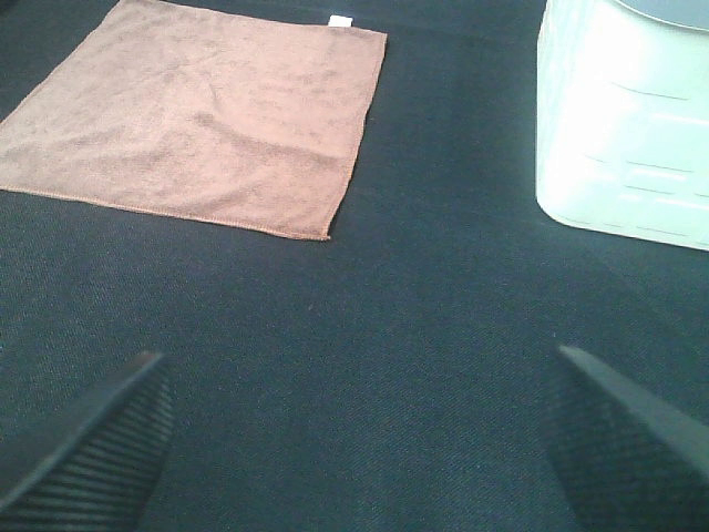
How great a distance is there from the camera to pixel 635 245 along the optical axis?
0.47 meters

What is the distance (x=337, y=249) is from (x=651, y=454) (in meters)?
0.38

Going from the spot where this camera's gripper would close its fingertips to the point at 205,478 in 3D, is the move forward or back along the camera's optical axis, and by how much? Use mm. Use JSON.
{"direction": "forward", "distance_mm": 220}

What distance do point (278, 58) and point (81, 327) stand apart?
0.36 m

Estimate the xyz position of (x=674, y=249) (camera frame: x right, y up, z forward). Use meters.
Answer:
(0.266, -0.003, 0.466)

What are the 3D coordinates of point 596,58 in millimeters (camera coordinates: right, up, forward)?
(161, 126, 373)

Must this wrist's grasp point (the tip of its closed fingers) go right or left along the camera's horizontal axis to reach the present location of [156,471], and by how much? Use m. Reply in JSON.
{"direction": "left", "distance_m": 0.040}

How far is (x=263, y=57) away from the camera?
24.14 inches

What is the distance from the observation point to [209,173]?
0.50 m

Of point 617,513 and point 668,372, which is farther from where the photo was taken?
point 668,372

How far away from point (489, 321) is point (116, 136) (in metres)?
0.38

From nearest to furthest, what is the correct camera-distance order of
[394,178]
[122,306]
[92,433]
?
[92,433]
[122,306]
[394,178]

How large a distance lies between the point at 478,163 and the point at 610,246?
13.7cm

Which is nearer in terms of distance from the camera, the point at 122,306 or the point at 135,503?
the point at 135,503

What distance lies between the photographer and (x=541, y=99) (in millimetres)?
556

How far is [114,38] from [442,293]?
0.47 meters

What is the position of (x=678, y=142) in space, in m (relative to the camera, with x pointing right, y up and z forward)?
(0.224, 0.072, 0.387)

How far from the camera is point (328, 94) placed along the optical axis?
57.8 cm

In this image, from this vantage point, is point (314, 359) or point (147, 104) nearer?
point (314, 359)

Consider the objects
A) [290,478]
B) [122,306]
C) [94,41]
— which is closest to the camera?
[290,478]

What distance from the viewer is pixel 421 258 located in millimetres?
450

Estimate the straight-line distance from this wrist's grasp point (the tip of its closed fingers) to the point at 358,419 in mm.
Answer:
260

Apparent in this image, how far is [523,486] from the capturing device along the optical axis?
0.34 m

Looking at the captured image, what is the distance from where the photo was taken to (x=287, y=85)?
584 mm

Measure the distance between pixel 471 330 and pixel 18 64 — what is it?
537mm

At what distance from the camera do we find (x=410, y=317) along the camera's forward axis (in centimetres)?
41.6

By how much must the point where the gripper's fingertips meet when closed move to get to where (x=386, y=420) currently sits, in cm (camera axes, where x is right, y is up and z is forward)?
(2.0, -8.3, 24.6)
